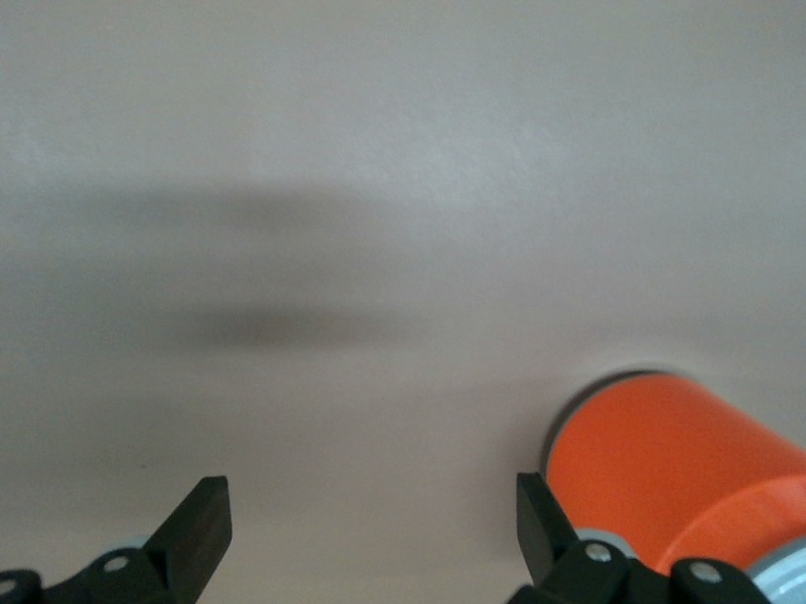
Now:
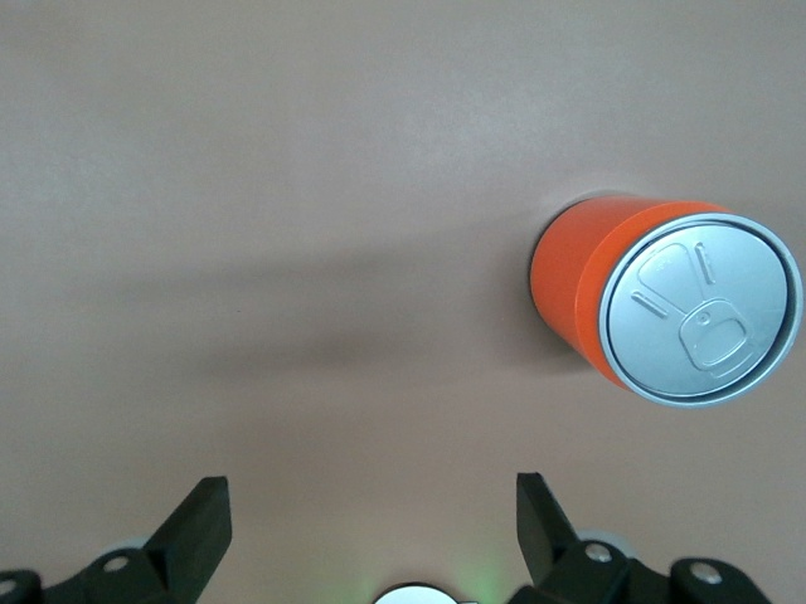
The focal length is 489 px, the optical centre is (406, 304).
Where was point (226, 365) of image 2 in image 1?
[110, 537]
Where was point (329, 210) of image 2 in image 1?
[287, 351]
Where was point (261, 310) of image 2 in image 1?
[171, 470]
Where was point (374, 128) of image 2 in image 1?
[367, 251]
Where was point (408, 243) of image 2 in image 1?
[391, 404]
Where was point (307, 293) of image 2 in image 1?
[242, 454]
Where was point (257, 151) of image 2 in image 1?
[191, 258]
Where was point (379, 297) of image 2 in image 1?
[342, 468]
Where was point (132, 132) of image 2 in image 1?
out of view
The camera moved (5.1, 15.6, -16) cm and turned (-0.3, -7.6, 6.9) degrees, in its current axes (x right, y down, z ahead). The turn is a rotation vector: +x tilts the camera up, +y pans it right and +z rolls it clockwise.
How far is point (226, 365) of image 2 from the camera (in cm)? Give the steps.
Match in image 1: (110, 537)
Lens distortion: small
Corrected for the turn = (110, 537) rotated by (0.3, 7.6, -6.9) degrees = (220, 547)
Parallax in y = 547 − 365 = 182 px
Pixels from centre = 547 − 304 = 243 px
Depth = (focal length × move down − pixels from centre × move ahead) / parallax = (489 × 15.6 − 243 × (-16)) / 182 = (7628.4 − (-3888)) / 182 = 11516.4 / 182 = 63.3 cm
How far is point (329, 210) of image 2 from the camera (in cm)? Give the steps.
Match in image 1: (287, 351)
Lens distortion: small
Corrected for the turn = (287, 351) rotated by (0.3, 7.6, -6.9) degrees = (360, 357)
Parallax in y = 357 − 210 = 147 px
Pixels from centre = 357 − 304 = 53 px
Depth = (focal length × move down − pixels from centre × move ahead) / parallax = (489 × 15.6 − 53 × (-16)) / 147 = (7628.4 − (-848)) / 147 = 8476.4 / 147 = 57.7 cm
